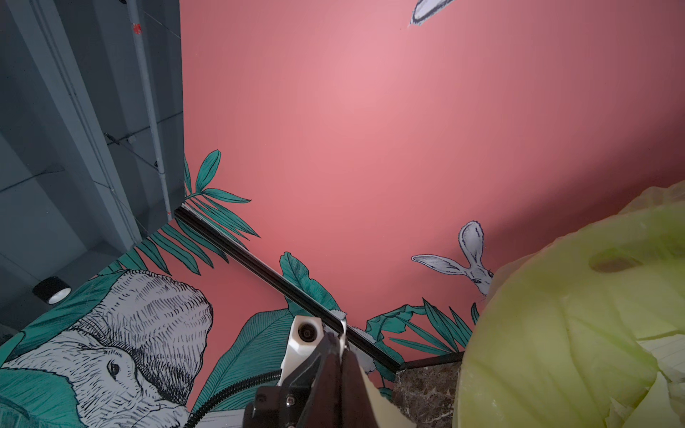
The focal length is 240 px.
**Question:** From the camera's point of view, is the surface at 284,273 or the surface at 61,100 farther away?
**Answer:** The surface at 61,100

**Question:** From the camera's point of view, is the surface at 564,215 or the surface at 243,176 farther away?
**Answer:** The surface at 243,176

**Question:** From the camera's point of view, is the surface at 420,199 or the surface at 222,293 farther away?
**Answer:** The surface at 222,293

**Question:** Tell me how far into the scene the surface at 457,209 sits, measured from the camera.
**Answer:** 43.4 cm

**Question:** Estimate the distance that separates the surface at 222,293 and the surface at 61,100.
**Answer:** 193.7 cm

